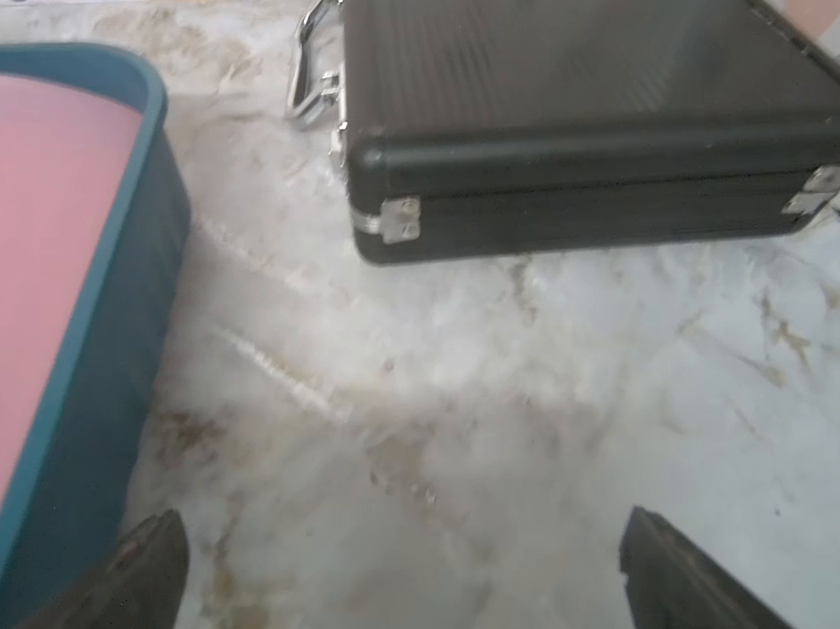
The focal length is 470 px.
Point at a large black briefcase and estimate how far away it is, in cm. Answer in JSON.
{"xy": [575, 93], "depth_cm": 17.7}
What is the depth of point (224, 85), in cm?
29.0
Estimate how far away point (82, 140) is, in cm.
18.0
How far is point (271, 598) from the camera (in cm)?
14.0
